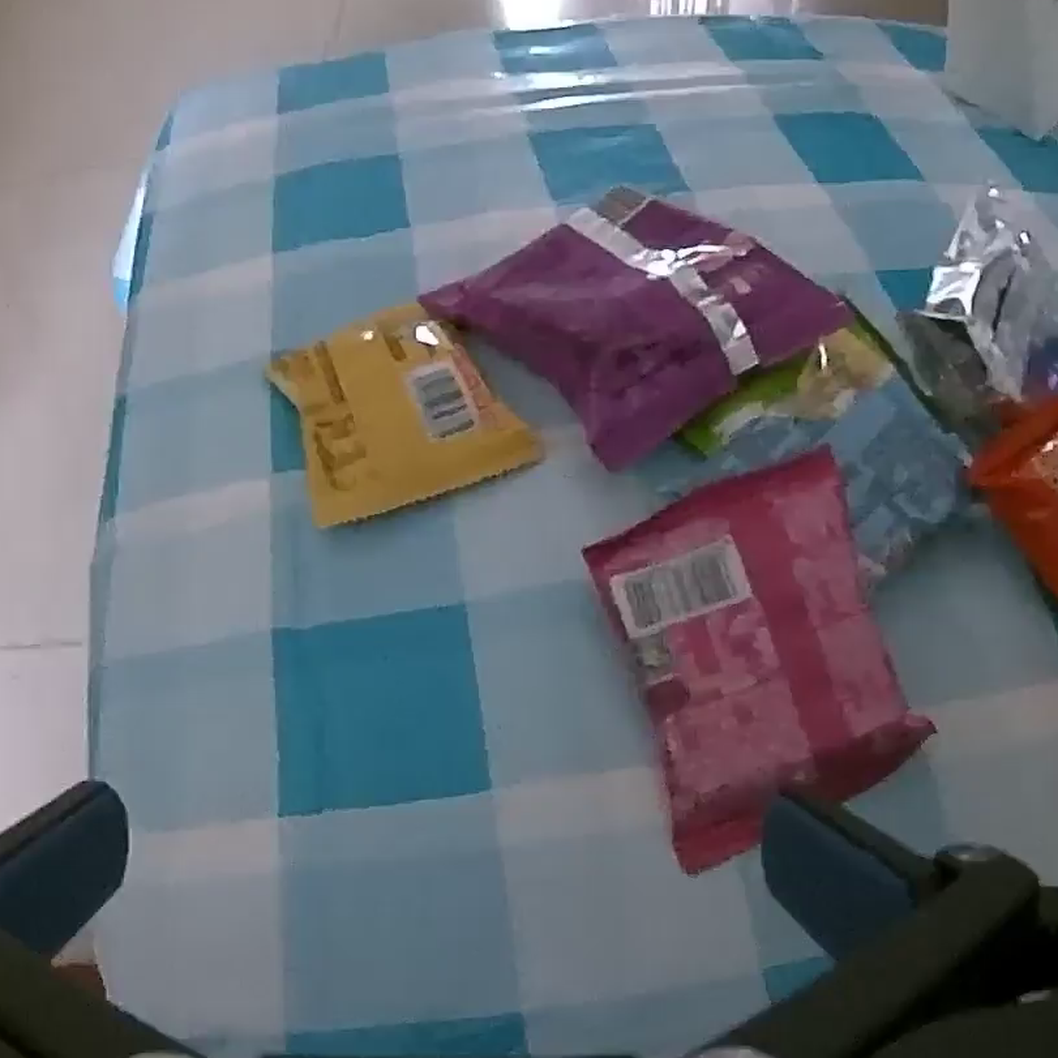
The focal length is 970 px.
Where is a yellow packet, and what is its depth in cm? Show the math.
Location: (395, 412)
Opposite edges: (304, 438), (483, 378)
Size in the image = √((483 − 304)² + (438 − 378)²) = 189 px
Physical size ≈ 5.8 cm
Depth = focal length × physical size ÷ size in the image = 970 × 5.8 ÷ 189 = 29.8 cm
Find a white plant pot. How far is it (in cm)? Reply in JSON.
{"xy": [1027, 59], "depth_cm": 35.6}
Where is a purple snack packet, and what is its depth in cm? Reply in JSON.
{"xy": [642, 307], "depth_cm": 27.2}
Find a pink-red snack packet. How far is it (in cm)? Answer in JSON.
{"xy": [736, 595], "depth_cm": 23.3}
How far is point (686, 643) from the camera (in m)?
0.23
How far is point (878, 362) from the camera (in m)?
0.26
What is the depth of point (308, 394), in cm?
29.8
